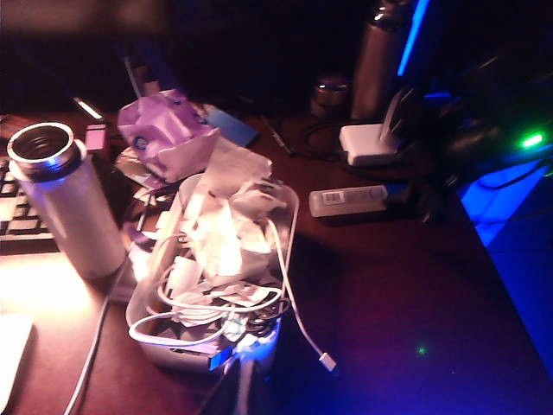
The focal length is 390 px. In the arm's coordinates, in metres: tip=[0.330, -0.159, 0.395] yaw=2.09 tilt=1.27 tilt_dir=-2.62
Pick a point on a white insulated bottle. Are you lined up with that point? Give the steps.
White insulated bottle: pixel (65, 208)
Where the gripper would land, going straight down: below the picture
Gap right in the picture ≈ -0.213 m
Gap up in the picture ≈ 0.232 m
Picture right, in the arm's axes = (cos(yaw), sin(yaw)) = (cos(2.09), sin(2.09)) = (-0.496, 0.868)
Picture up, in the arm's axes = (-sin(yaw), cos(yaw)) = (-0.868, -0.496)
Move = gap right × picture right + gap up × picture up = -0.213 × (-0.496, 0.868) + 0.232 × (-0.868, -0.496) = (-0.096, -0.300) m
New position = tip + move = (0.330, -0.159) + (-0.096, -0.300) = (0.234, -0.459) m
Length of the move = √((-0.096)² + (-0.300)²) = 0.315 m
Lined up (within 0.02 m)? 0.315 ≥ 0.02, so no
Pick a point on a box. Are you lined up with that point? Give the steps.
Box: pixel (148, 321)
Where the gripper would land, going straight down: below the picture
Gap right in the picture ≈ -0.127 m
Gap up in the picture ≈ 0.153 m
Picture right, in the arm's axes = (cos(yaw), sin(yaw)) = (cos(2.09), sin(2.09)) = (-0.496, 0.868)
Picture up, in the arm's axes = (-sin(yaw), cos(yaw)) = (-0.868, -0.496)
Move = gap right × picture right + gap up × picture up = -0.127 × (-0.496, 0.868) + 0.153 × (-0.868, -0.496) = (-0.070, -0.186) m
New position = tip + move = (0.330, -0.159) + (-0.070, -0.186) = (0.260, -0.345) m
Length of the move = √((-0.070)² + (-0.186)²) = 0.199 m
Lined up (within 0.02 m)? 0.199 ≥ 0.02, so no
